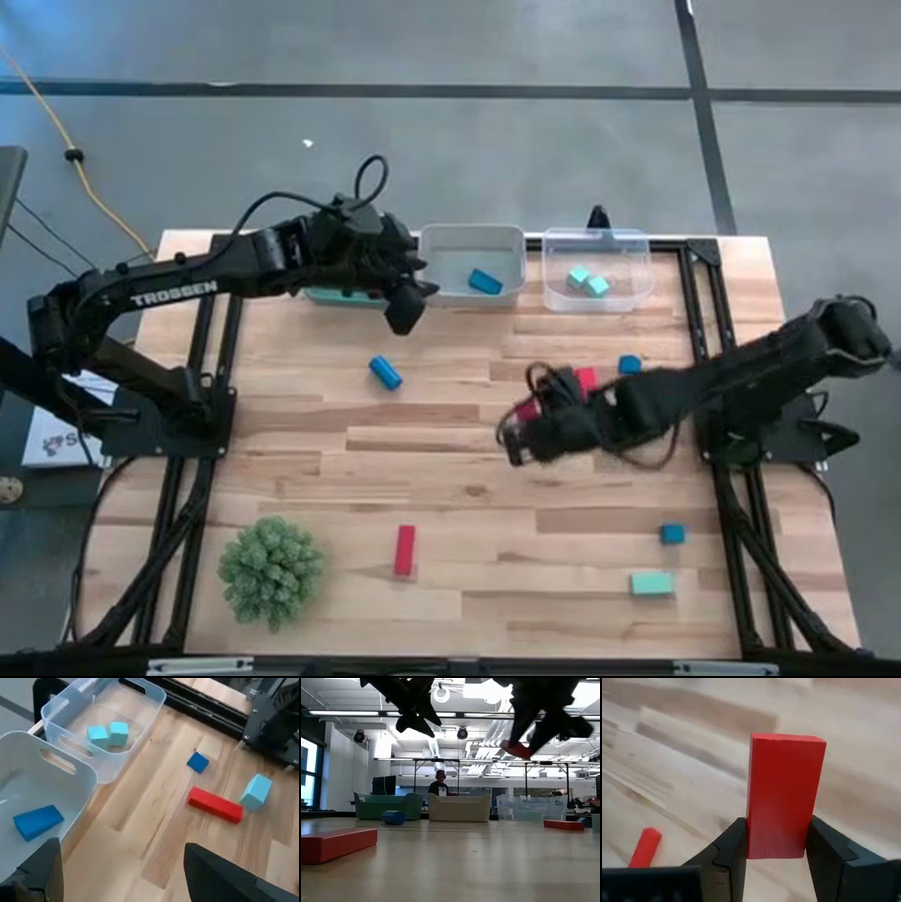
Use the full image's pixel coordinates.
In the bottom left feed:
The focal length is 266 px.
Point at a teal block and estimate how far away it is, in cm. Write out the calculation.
Location: (256, 790)
Opposite edges: (246, 787), (265, 798)
Apparent size = √((265 − 246)² + (798 − 787)²) = 22 px
Real size ≈ 3.6 cm
Depth = focal length × real size ÷ apparent size = 266 × 3.6 ÷ 22 = 43.5 cm
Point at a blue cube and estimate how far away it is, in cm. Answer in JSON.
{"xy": [198, 762], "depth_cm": 48.1}
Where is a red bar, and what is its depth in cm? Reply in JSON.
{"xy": [214, 801], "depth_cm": 43.5}
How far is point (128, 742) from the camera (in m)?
0.479
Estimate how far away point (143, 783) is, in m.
0.445
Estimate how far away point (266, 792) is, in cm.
44.8
